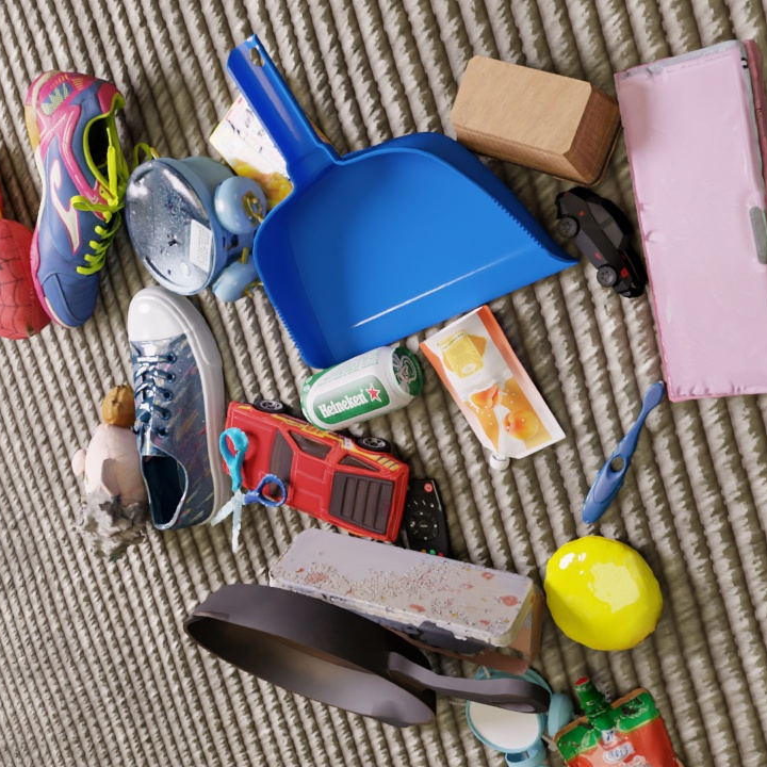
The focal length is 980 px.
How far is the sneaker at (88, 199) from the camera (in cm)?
88.2
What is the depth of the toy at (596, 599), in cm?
76.2
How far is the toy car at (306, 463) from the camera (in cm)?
86.4
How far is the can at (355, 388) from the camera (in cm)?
81.8
